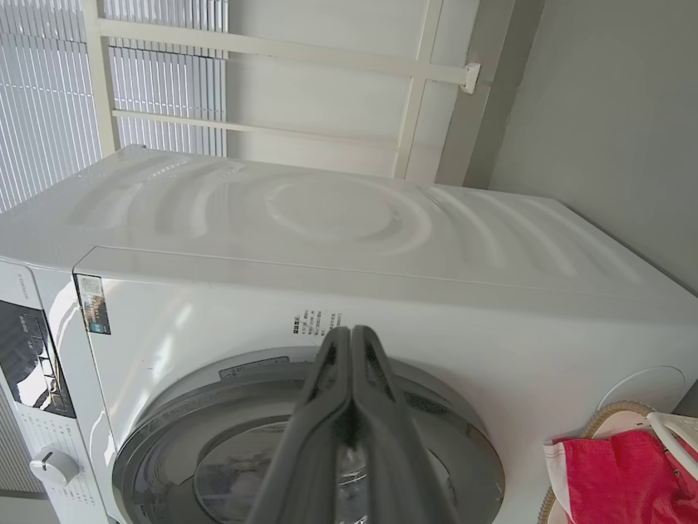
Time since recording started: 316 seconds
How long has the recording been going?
The recording has been going for 316 seconds.
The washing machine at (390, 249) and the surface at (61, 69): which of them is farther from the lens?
The surface at (61, 69).
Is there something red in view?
Yes, there is a red cloth at the lower right.
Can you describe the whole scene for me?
A white front-loading washing machine fills most of the view, and the picture appears turned on its side. A dark gripper is in front of its round door, and a bright red and white cloth is at the lower right. Behind the machine are pale bars and a plain grey wall.
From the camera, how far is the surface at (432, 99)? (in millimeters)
About 1185 mm.
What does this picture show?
It shows a white front-loading washing machine, seen sideways, with a dark gripper reaching in front of its round door.
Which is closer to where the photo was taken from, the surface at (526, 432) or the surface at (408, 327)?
The surface at (408, 327).
